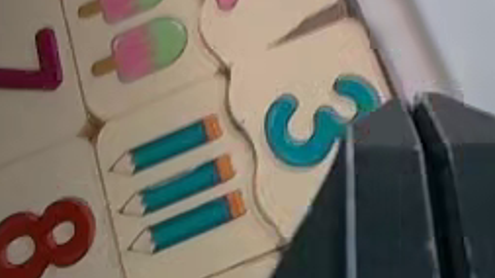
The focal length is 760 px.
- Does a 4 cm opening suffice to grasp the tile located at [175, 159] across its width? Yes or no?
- yes
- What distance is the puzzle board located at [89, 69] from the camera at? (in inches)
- 6.0 in
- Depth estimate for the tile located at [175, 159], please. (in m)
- 0.140 m
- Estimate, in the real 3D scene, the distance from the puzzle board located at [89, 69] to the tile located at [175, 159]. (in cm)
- 2.8 cm
